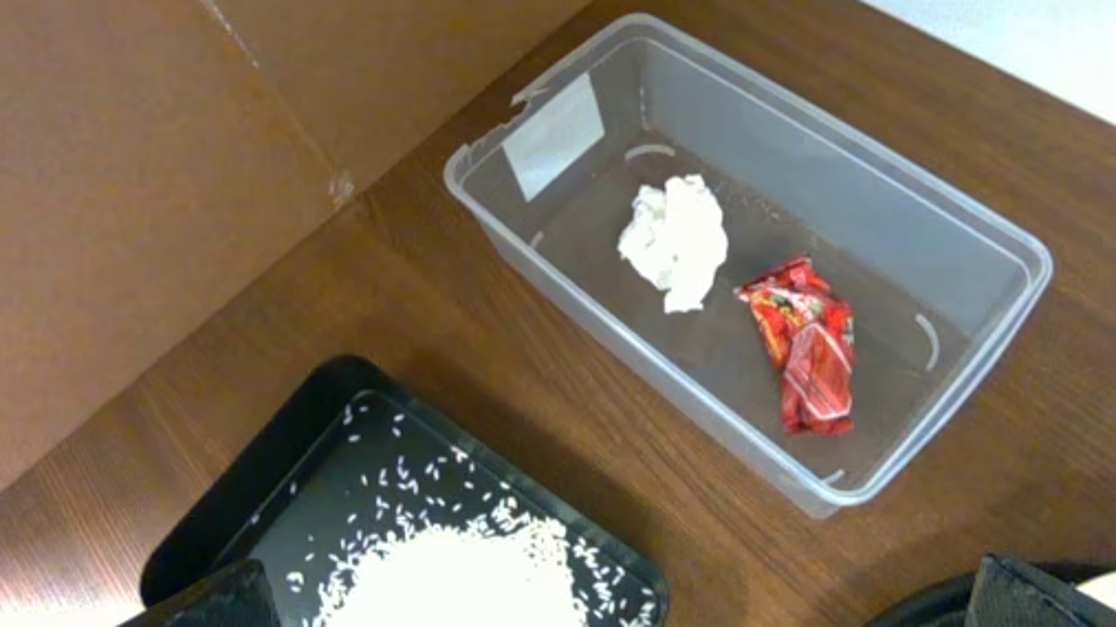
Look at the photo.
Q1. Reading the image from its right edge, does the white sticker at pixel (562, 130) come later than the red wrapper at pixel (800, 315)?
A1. yes

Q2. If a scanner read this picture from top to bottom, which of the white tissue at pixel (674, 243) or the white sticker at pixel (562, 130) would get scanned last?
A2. the white tissue

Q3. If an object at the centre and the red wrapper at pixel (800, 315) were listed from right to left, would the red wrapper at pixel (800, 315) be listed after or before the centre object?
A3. before

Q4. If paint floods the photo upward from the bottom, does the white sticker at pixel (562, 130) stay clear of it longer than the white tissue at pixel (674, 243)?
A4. yes

